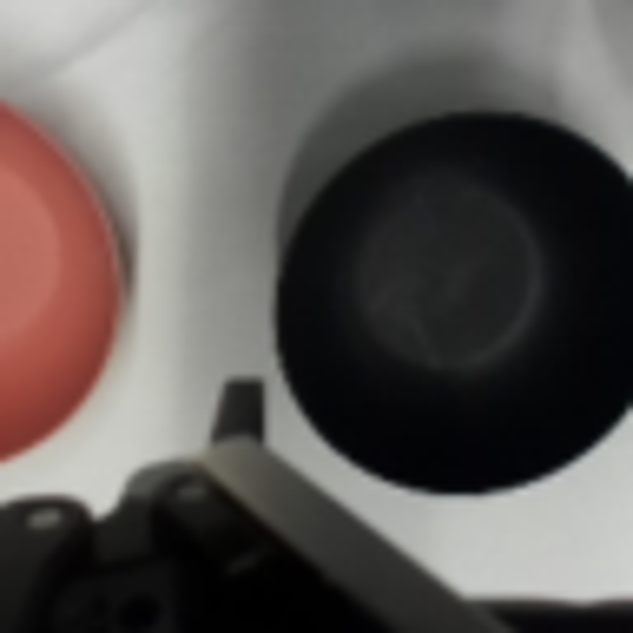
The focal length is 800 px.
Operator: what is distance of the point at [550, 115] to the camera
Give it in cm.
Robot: 38.9
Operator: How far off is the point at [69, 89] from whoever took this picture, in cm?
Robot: 37.1
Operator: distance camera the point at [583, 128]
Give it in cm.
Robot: 39.1
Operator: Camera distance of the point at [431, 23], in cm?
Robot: 37.3
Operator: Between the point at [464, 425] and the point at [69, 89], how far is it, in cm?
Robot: 25.4
